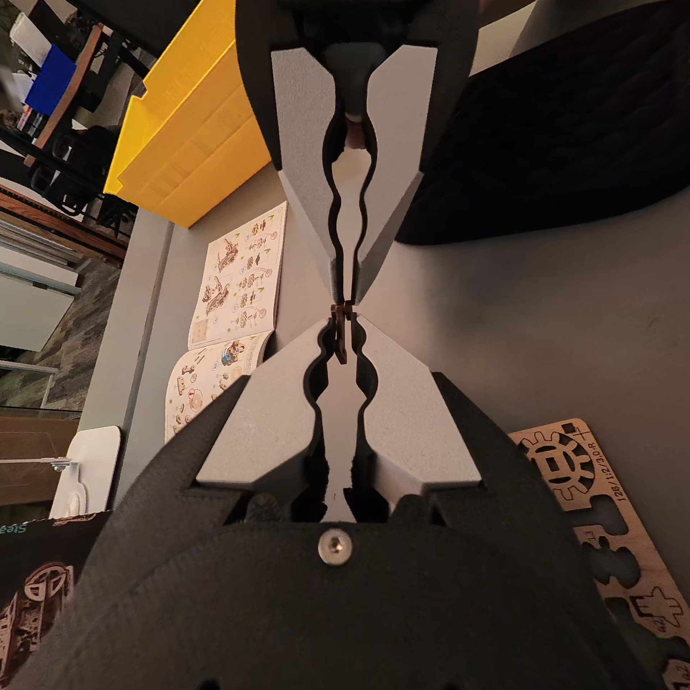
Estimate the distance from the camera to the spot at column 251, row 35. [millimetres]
About 112 mm from the camera.
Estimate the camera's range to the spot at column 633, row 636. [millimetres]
I'd say 113 mm.
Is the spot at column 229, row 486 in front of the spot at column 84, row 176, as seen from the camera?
Yep.
